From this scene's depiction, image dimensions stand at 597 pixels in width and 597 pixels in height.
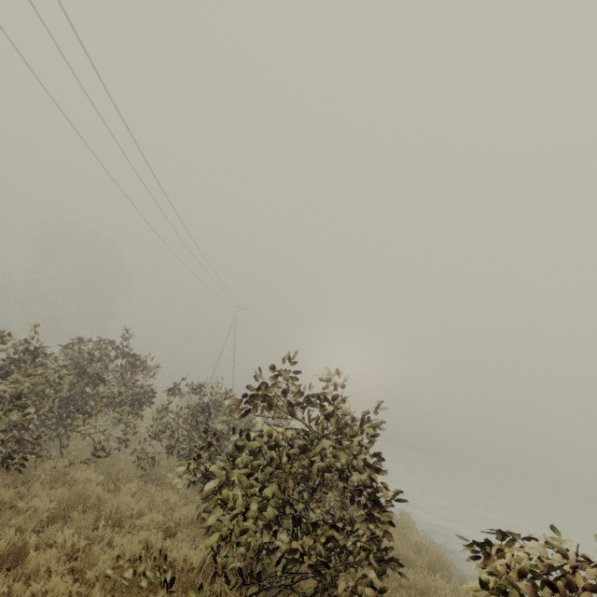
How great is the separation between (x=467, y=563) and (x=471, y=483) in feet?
94.7

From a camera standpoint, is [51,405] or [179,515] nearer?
[179,515]

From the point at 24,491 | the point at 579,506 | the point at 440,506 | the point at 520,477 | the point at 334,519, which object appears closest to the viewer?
the point at 334,519

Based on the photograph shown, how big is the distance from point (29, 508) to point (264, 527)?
4.67 meters

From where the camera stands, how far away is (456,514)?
15.9 metres

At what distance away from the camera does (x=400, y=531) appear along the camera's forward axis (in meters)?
9.19

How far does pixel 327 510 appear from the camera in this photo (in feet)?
15.7

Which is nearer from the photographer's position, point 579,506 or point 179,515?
point 179,515

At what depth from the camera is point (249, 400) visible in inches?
168

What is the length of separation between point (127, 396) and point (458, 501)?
2210 centimetres

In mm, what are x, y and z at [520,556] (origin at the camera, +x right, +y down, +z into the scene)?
(1974, 2299, 2660)

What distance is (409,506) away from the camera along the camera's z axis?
48.0 ft

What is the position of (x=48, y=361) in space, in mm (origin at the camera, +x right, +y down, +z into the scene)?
(-5878, 1483, 7031)

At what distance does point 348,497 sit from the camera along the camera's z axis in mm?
8648

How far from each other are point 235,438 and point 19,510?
187 inches

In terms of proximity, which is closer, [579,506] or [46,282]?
[579,506]

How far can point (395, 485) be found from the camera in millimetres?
19141

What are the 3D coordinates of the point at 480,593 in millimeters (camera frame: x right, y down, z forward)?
(3969, 6425, 6496)

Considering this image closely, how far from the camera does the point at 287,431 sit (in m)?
5.10

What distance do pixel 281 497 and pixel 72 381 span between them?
7267 mm

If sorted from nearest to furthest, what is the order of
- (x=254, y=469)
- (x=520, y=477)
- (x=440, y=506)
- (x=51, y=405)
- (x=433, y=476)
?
(x=254, y=469) < (x=51, y=405) < (x=440, y=506) < (x=433, y=476) < (x=520, y=477)
